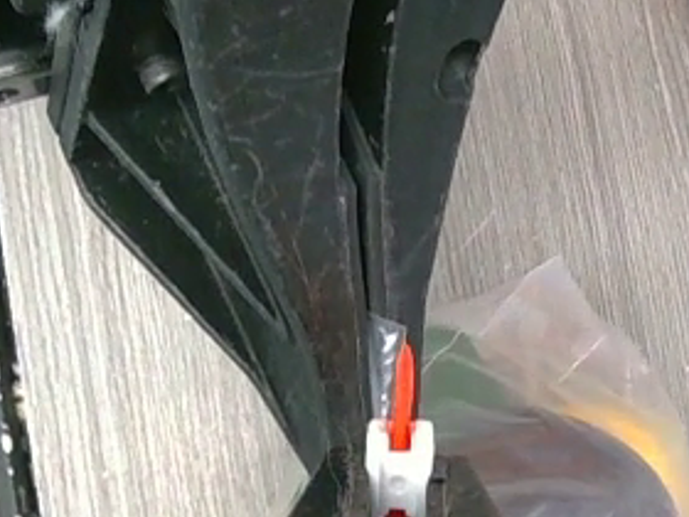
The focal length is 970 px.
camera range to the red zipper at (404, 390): 14.0 cm
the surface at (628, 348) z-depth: 36.6 cm
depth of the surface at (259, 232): 13.2 cm
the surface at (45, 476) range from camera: 35.5 cm
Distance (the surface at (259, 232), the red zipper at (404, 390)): 3.1 cm
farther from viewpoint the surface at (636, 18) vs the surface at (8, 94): the surface at (636, 18)
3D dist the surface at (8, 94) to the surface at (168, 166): 3.1 cm
